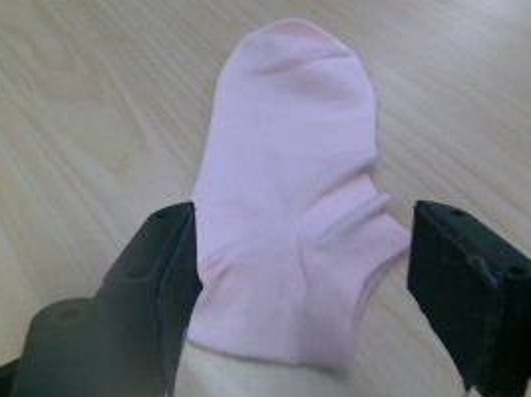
<question>I'm wondering whether the sock at (299,237) is less wide than 20cm.</question>
<answer>Yes</answer>
